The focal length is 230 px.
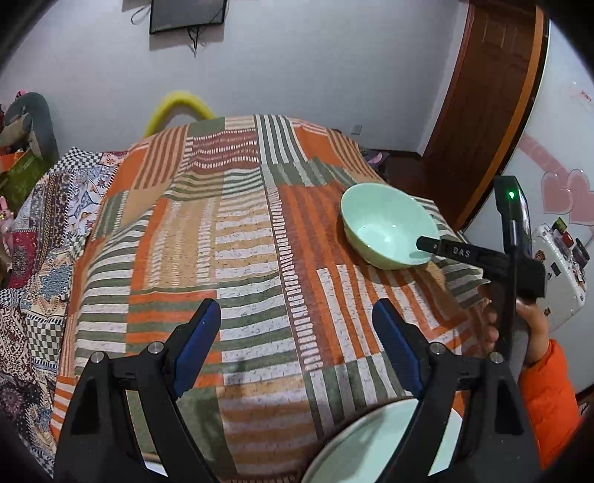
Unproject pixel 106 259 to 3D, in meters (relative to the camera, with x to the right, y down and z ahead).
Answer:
(-0.277, 0.028, 0.242)

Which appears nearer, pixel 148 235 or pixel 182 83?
pixel 148 235

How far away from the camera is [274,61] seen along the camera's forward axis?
1034mm

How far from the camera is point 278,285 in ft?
0.81

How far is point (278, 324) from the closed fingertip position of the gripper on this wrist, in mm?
100

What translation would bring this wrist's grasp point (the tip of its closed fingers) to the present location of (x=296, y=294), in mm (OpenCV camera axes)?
(-2, 22, 106)

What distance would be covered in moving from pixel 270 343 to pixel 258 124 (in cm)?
57.8

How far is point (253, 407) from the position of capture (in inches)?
6.42

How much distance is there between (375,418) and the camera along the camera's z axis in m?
0.15

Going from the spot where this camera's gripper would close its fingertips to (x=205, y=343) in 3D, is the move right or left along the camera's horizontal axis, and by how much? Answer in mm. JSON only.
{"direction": "left", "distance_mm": 42}

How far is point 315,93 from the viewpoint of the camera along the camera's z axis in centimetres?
128.7

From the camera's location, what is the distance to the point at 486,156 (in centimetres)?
126.4

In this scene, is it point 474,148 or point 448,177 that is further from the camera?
point 448,177

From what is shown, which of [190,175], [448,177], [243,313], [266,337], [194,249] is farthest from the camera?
[448,177]

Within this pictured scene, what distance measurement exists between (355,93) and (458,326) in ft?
5.40

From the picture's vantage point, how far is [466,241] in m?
1.14

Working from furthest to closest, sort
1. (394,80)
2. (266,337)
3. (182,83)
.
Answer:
(394,80)
(182,83)
(266,337)

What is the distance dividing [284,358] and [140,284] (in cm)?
19.5

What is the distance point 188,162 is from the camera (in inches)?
18.83

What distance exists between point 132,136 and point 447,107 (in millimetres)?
2471

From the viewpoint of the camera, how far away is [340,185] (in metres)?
0.38

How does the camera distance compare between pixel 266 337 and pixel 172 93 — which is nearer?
pixel 266 337

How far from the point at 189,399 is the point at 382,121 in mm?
2028

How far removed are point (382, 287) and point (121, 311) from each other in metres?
0.33

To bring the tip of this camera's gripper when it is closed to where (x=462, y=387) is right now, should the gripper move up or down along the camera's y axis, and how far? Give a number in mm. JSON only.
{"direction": "down", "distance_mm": 20}

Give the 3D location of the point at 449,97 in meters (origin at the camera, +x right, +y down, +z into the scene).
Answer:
(1.358, -1.284, 1.410)

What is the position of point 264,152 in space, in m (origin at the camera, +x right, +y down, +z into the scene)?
(-0.079, -0.210, 0.514)
